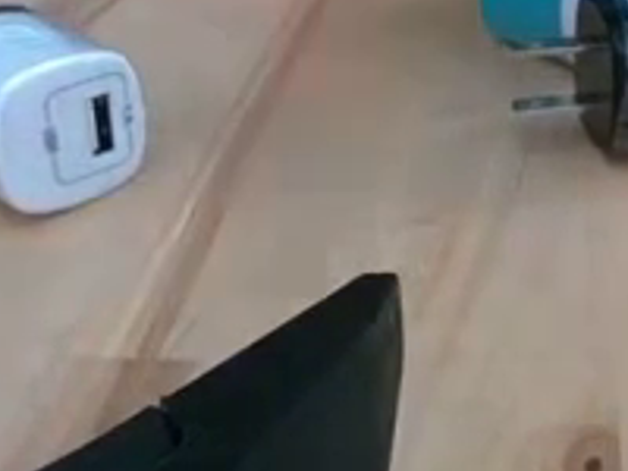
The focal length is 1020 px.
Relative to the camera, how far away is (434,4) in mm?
273

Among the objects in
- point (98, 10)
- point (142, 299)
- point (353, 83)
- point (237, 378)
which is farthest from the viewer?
point (98, 10)

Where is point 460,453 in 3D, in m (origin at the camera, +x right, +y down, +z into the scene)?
(0.021, 0.030, 0.145)

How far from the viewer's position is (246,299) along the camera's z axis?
0.590 ft

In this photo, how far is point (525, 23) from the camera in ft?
0.759

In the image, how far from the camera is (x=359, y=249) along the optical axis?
187 millimetres

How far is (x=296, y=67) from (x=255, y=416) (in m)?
0.180

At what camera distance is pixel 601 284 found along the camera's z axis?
169mm

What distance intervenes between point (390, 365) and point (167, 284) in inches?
3.46

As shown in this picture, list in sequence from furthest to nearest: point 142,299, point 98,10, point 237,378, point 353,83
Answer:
point 98,10 > point 353,83 > point 142,299 > point 237,378

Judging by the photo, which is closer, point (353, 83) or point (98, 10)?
point (353, 83)

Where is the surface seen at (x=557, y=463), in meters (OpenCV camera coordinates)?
(0.033, 0.031, 0.140)

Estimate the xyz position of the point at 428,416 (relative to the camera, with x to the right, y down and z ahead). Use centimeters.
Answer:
(1.7, 2.6, 15.1)

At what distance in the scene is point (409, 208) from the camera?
0.195 meters

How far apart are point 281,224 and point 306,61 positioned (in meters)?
0.068

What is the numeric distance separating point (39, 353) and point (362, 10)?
0.444 feet

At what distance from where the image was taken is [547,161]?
202mm

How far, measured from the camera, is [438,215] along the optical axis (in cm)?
19.2

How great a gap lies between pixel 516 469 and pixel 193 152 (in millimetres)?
108

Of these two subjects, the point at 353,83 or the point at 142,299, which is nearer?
the point at 142,299

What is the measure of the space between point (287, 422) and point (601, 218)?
12.0 centimetres

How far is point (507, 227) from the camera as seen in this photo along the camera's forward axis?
186 millimetres

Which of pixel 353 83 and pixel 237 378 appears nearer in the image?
pixel 237 378
